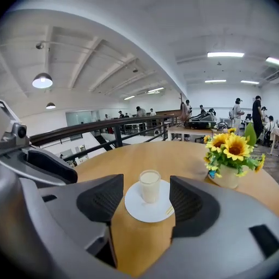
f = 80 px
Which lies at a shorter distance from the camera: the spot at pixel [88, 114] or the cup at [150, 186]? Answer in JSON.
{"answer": "cup at [150, 186]"}
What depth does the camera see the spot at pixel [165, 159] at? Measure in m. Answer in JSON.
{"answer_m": 0.43}
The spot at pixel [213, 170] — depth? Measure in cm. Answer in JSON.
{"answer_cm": 17}
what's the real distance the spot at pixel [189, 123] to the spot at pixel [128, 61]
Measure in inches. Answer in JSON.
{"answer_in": 144}
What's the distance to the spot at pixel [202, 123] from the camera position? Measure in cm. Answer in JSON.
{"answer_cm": 97}
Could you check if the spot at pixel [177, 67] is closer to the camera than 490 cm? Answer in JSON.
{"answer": true}
